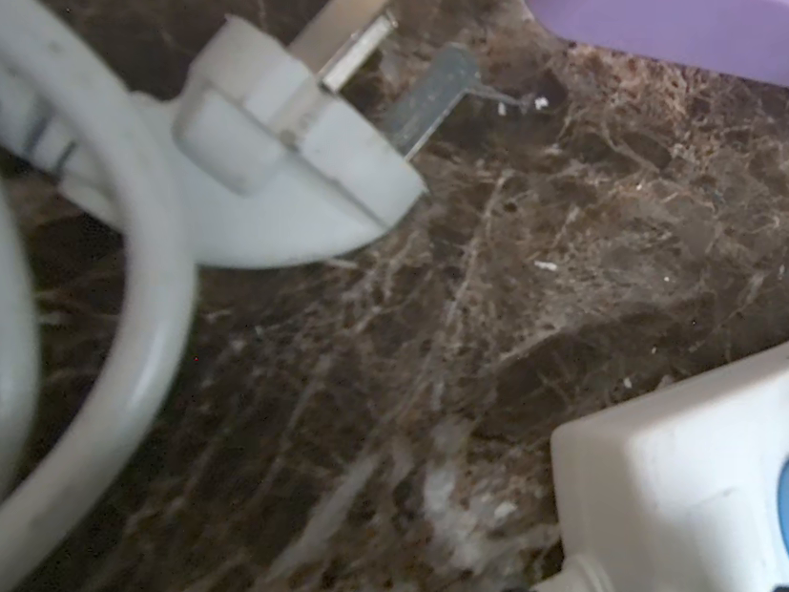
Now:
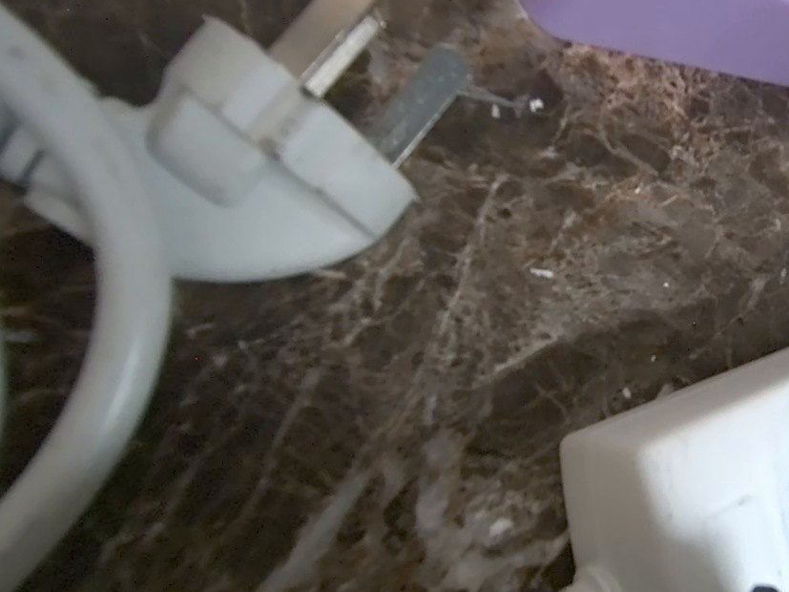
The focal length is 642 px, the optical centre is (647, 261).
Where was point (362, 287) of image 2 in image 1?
[373, 277]
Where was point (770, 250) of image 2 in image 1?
[768, 247]
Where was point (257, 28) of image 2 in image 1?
[274, 26]
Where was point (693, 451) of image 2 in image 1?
[679, 443]
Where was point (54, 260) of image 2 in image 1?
[84, 247]
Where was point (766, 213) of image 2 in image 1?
[765, 210]
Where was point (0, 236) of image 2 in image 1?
[33, 223]
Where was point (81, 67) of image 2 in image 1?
[111, 62]
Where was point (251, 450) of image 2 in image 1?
[267, 431]
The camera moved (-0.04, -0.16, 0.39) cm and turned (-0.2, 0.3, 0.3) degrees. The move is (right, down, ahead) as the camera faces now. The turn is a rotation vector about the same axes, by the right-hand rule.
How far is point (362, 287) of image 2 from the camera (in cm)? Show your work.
Match in image 1: (373, 277)
Lens distortion: small
Corrected for the turn = (373, 277) rotated by (0.2, -0.3, -0.3) degrees = (369, 276)
Parallax in y = 276 − 287 = -11 px
Pixels from centre = 276 − 261 = 15 px
Depth = (focal length × move down − pixels from centre × move ahead) ÷ parallax = (642 × (-0.16) − 15 × 0.39) ÷ (-11) = (-102.72 − 5.85) ÷ (-11) = -108.57 ÷ (-11) = 9.9 cm
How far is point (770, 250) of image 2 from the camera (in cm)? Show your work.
Match in image 1: (768, 247)
Lens distortion: small
Corrected for the turn = (768, 247) rotated by (0.2, -0.3, -0.3) degrees = (764, 244)
Parallax in x = 764 − 770 = -6 px, too small to triangulate
Estimated depth ≈ 16.3 cm
